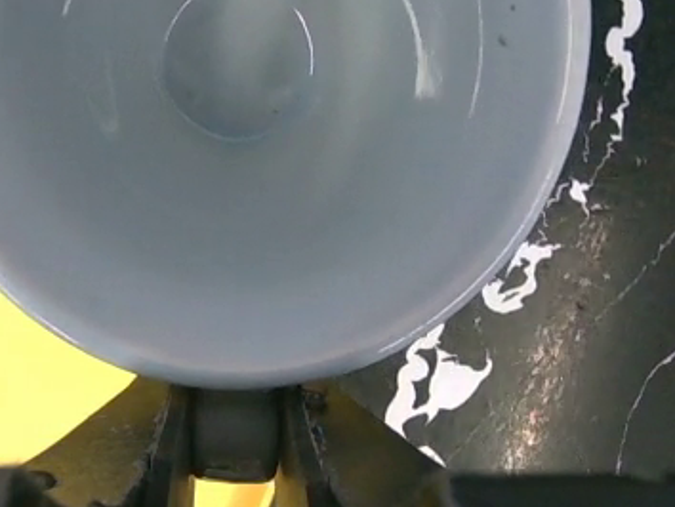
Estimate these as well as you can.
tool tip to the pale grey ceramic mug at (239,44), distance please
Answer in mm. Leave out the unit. 61
